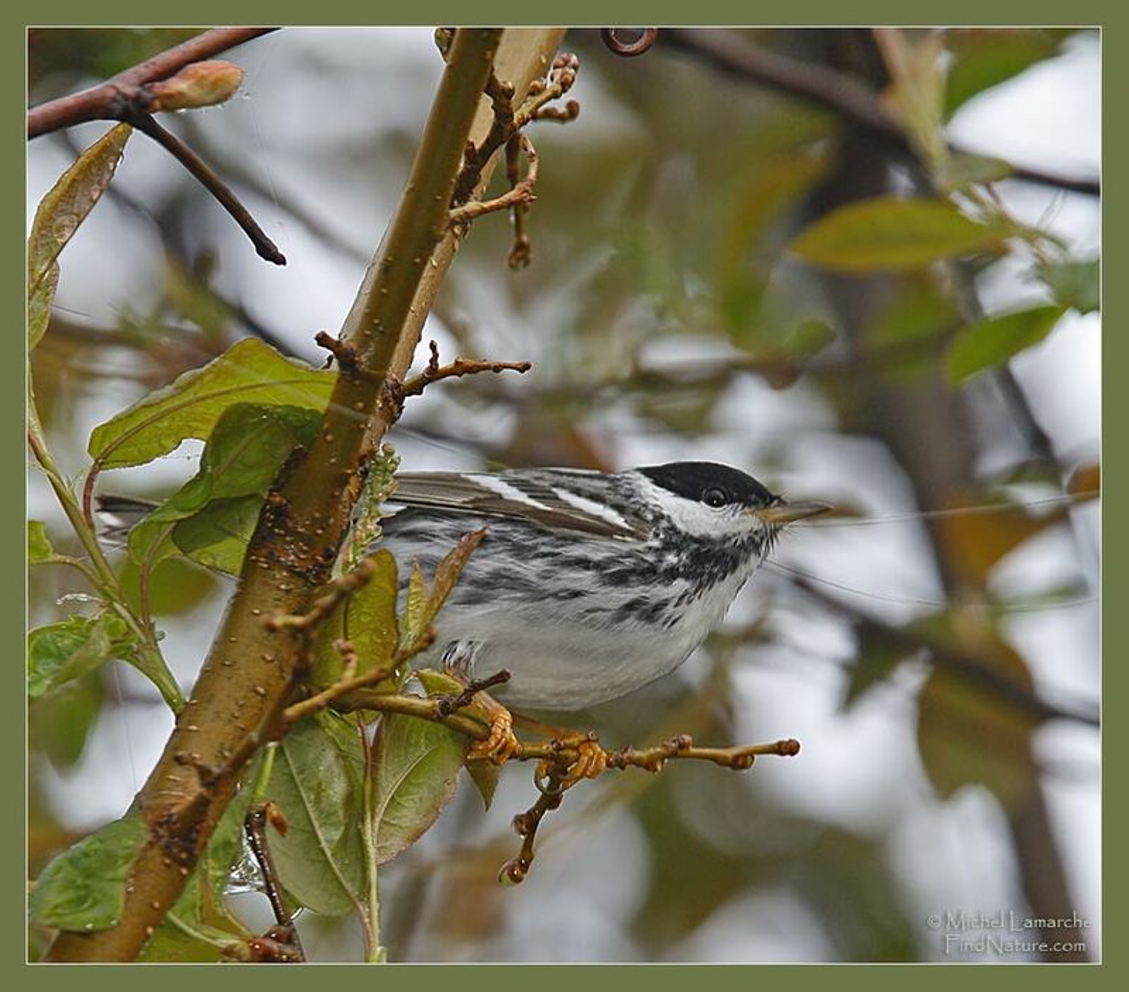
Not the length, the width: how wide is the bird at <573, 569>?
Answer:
I'd put it at 0.048 m.
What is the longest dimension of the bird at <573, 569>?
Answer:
I make the bird at <573, 569> about 0.144 m.
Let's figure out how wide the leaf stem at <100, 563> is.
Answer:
Looks like 0.004 m.
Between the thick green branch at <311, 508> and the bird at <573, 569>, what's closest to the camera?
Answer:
The thick green branch is nearer the lens.
